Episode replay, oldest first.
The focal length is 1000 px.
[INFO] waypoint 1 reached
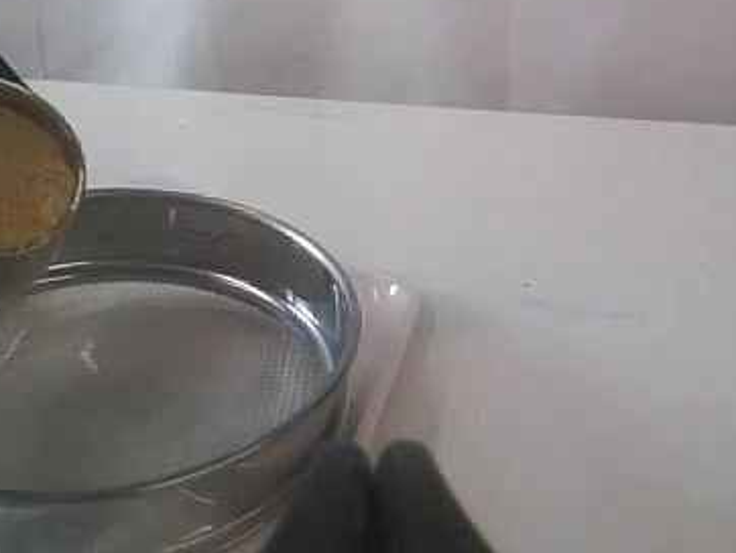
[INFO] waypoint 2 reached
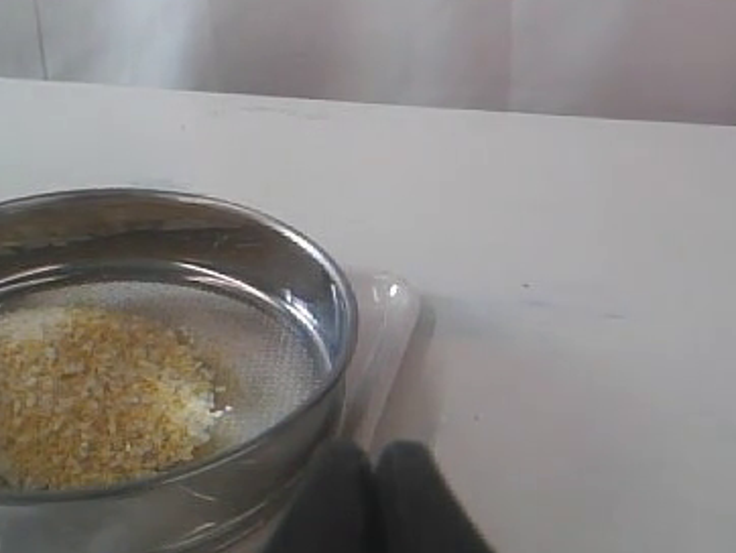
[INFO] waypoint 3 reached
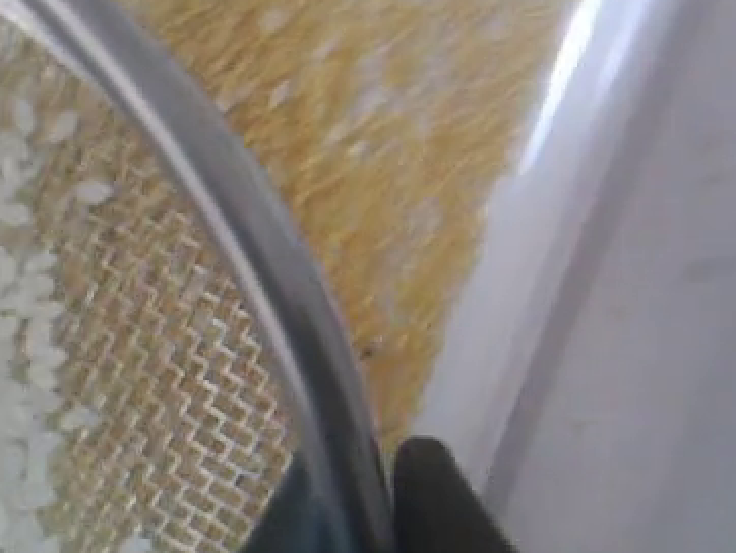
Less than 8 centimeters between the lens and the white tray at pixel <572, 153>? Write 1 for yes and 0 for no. 0
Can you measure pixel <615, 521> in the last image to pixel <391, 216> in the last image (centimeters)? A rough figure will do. About 8 centimeters.
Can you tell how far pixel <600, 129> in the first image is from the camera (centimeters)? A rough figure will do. About 68 centimeters.
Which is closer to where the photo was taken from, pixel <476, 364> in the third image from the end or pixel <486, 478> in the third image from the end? Pixel <486, 478> in the third image from the end.
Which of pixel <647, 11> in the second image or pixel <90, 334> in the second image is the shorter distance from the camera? Pixel <90, 334> in the second image.
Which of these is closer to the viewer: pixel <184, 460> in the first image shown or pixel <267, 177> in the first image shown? Pixel <184, 460> in the first image shown.
